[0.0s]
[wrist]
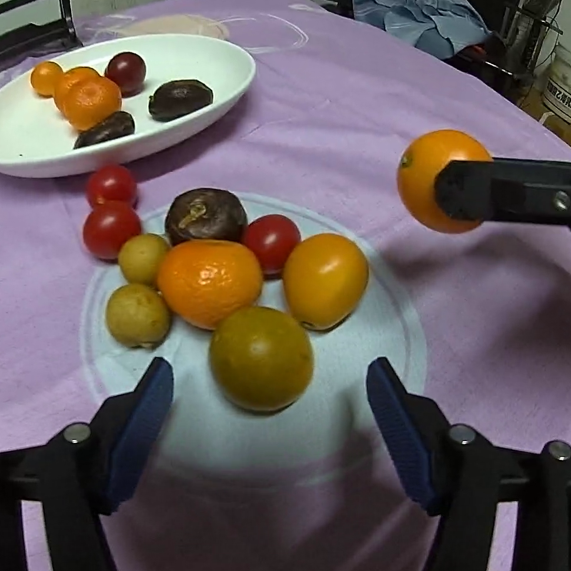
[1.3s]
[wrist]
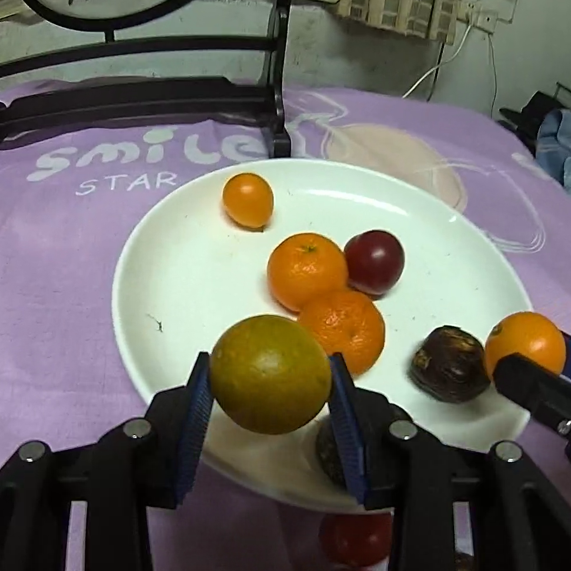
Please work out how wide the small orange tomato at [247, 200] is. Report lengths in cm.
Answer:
3.5
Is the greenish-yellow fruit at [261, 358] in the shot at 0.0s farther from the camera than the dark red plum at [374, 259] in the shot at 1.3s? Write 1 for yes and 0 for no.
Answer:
0
